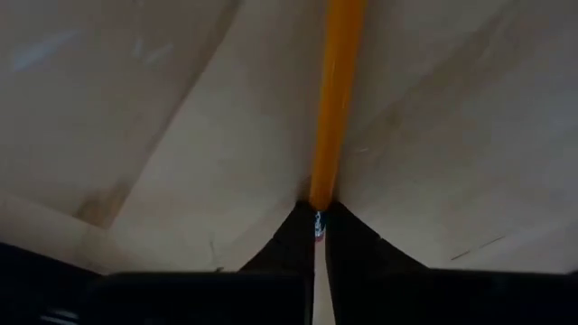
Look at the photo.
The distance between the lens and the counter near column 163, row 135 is 0.086 m.
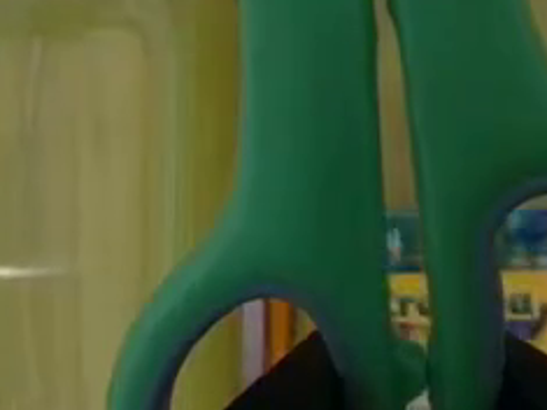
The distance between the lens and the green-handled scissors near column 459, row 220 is 0.085 m.
